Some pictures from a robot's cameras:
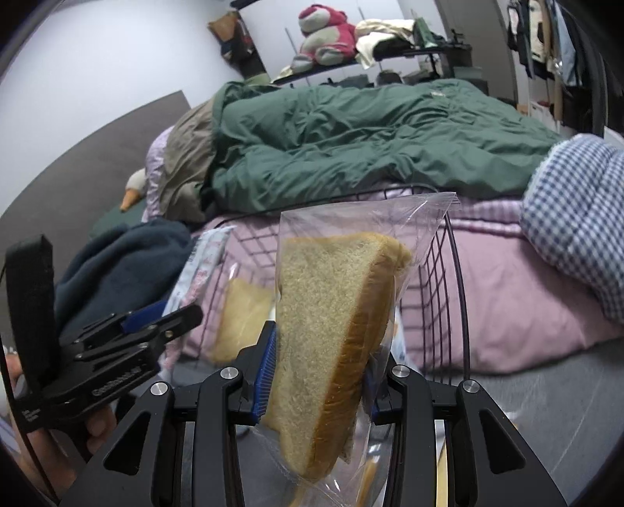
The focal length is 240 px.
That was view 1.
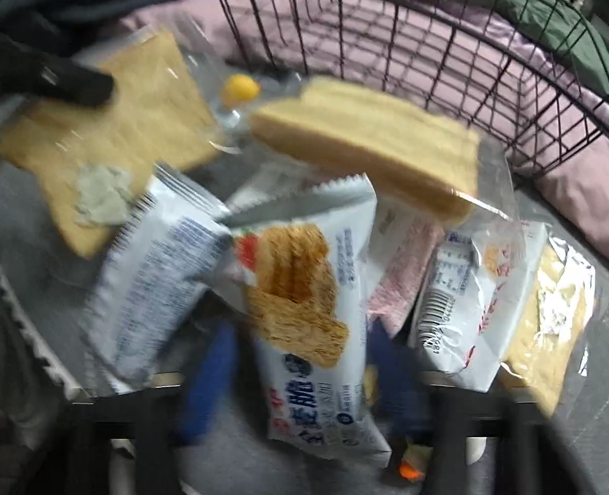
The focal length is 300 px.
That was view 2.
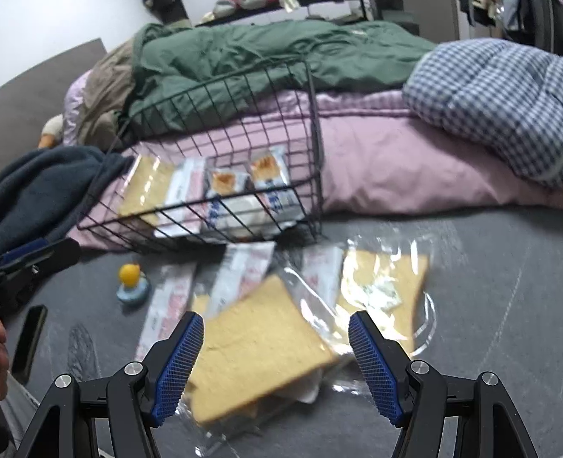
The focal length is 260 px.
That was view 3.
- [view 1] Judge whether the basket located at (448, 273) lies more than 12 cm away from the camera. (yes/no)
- yes
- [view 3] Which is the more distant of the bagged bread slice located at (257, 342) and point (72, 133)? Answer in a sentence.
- As for the bagged bread slice located at (257, 342) and point (72, 133), the farther away is point (72, 133).
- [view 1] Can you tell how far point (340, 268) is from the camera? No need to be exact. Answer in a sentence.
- The camera is separated from point (340, 268) by 9 cm.
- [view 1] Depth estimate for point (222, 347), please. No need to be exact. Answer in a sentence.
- The scene depth at point (222, 347) is 26 cm.
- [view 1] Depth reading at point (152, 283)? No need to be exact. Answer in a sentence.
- Judging by eye, point (152, 283) is 40 cm from the camera.
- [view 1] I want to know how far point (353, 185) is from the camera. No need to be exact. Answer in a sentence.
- Point (353, 185) lies at roughly 42 cm from the camera.
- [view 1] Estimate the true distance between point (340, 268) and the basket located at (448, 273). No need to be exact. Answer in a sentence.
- Between point (340, 268) and the basket located at (448, 273), the distance is 24 cm.
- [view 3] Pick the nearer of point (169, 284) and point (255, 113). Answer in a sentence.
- Of the two, point (169, 284) and point (255, 113), the one nearest the camera is point (169, 284).
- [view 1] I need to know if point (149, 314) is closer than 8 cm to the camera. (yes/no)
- no
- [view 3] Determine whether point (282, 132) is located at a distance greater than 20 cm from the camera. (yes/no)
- yes
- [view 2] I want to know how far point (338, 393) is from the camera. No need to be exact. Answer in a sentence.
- The estimated depth of point (338, 393) from the camera is 9 cm.
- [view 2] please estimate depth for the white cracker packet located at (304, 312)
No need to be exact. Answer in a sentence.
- The depth of the white cracker packet located at (304, 312) is 10 cm.
